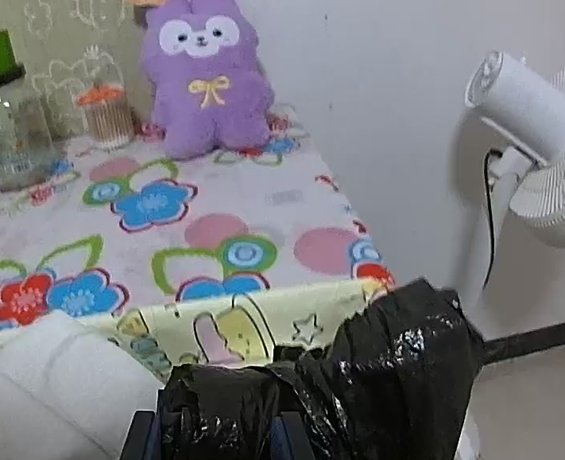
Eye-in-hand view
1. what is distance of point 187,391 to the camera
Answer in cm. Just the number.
12.0
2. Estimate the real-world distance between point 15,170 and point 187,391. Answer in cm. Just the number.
47.7
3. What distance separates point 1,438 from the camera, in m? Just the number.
0.108
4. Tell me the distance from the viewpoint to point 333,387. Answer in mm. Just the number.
122
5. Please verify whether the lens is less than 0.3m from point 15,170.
no
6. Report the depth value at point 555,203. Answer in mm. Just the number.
564
